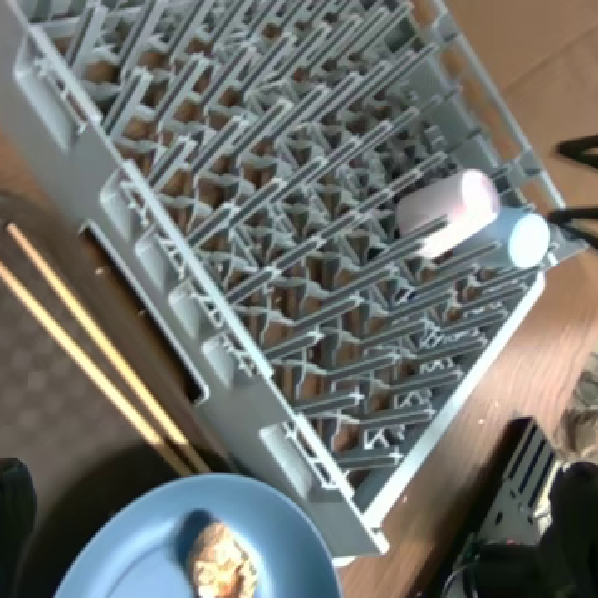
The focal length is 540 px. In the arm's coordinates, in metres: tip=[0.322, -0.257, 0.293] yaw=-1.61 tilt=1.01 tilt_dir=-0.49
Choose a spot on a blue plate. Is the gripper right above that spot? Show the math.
Blue plate: at (130, 562)
Where the gripper would land: (11, 518)
Gap right in the picture ≈ 0.074 m
Gap up in the picture ≈ -0.024 m
Picture right, in the arm's axes = (cos(yaw), sin(yaw)) = (cos(-1.61), sin(-1.61)) = (-0.039, -0.999)
Picture up, in the arm's axes = (-sin(yaw), cos(yaw)) = (0.999, -0.039)
Move = gap right · picture right + gap up · picture up = 0.074 · (-0.039, -0.999) + (-0.024) · (0.999, -0.039) = (-0.027, -0.073) m
New position = tip + move = (0.322, -0.257) + (-0.027, -0.073) = (0.295, -0.330) m
Length of the move = √((-0.027)² + (-0.073)²) = 0.078 m
Lined up (within 0.02 m)? 0.078 ≥ 0.02, so no
